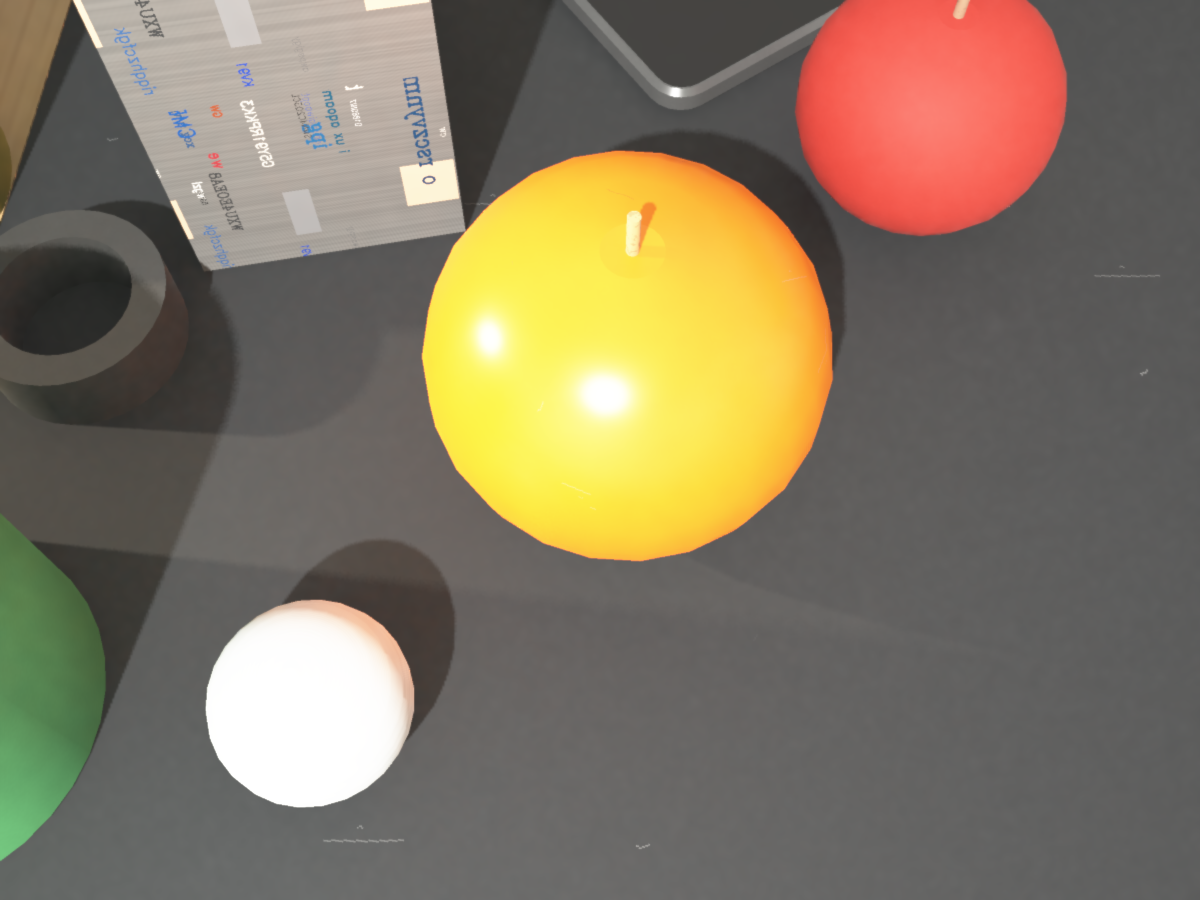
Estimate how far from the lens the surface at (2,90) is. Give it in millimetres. 346
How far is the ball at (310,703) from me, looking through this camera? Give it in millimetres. 235
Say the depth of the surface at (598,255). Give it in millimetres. 233
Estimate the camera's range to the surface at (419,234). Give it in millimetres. 324
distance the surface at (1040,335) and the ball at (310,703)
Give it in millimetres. 193
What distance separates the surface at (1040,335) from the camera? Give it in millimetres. 315
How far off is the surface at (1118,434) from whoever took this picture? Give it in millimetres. 304
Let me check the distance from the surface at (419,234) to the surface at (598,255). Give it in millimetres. 104
